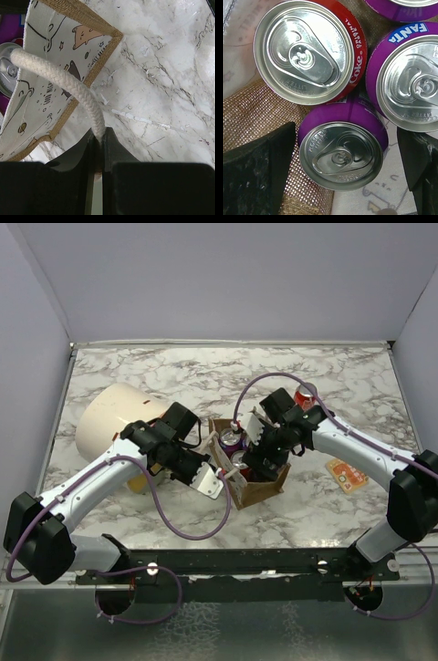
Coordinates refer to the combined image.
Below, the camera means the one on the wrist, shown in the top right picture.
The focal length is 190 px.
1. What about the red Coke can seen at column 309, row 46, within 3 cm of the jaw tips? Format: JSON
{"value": false}
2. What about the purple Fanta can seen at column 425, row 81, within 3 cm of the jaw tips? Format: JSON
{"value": false}
